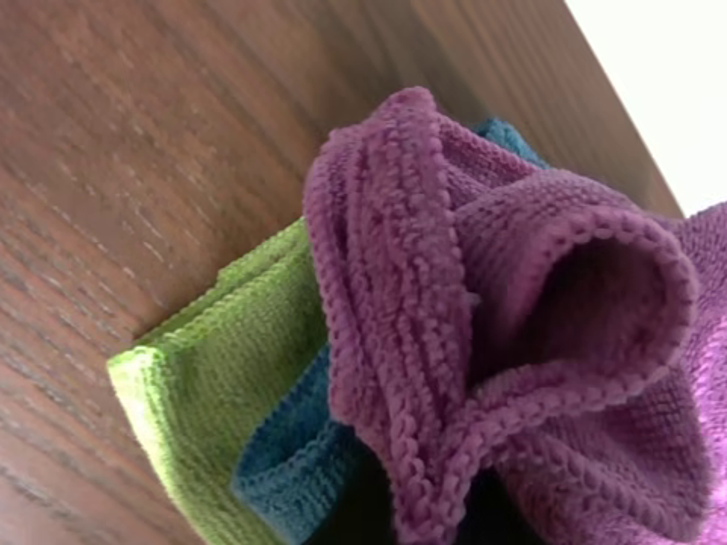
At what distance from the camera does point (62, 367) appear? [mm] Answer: The depth is 134 millimeters.
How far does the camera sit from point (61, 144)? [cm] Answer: Around 13.6 centimeters.
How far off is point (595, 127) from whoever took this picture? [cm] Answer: About 22.2 centimeters.
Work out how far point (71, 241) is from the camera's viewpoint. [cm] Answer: Maybe 13.6 centimeters.
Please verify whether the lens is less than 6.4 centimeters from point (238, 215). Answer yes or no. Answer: no
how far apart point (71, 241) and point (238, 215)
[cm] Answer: About 4.3 centimeters, straight-line.
